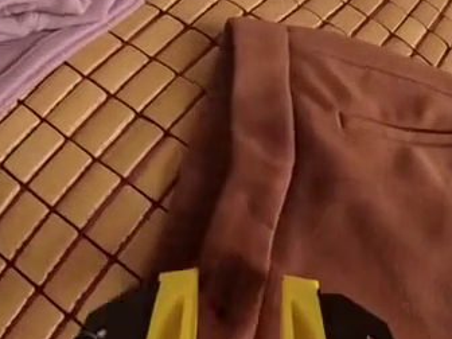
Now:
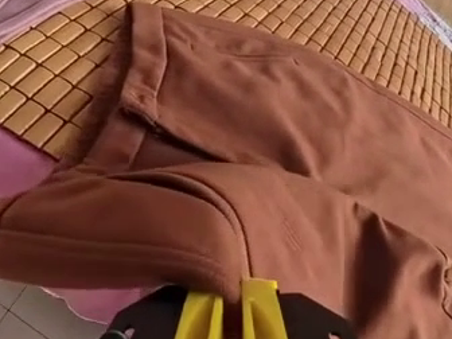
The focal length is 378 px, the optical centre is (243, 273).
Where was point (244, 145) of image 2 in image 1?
out of view
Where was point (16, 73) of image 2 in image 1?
out of view
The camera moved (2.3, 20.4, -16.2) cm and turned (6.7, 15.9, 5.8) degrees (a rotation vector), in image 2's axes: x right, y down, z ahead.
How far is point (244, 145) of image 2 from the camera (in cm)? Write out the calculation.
Match in image 1: out of view, so can't triangulate
Depth ≈ 37.3 cm
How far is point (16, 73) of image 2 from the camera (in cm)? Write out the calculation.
Match in image 1: out of view, so can't triangulate
Depth ≈ 31.6 cm
